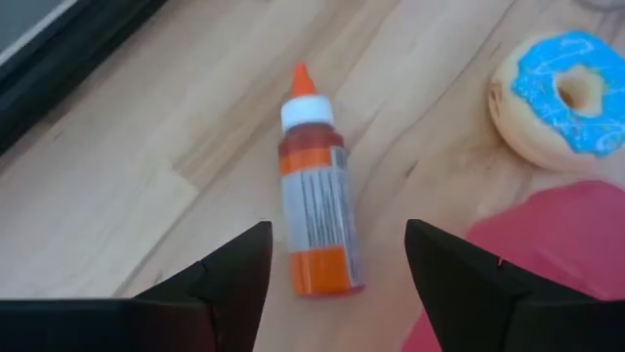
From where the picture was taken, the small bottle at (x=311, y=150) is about 14.7 cm away.
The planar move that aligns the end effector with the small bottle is 1.2 cm to the left and 1.8 cm up.
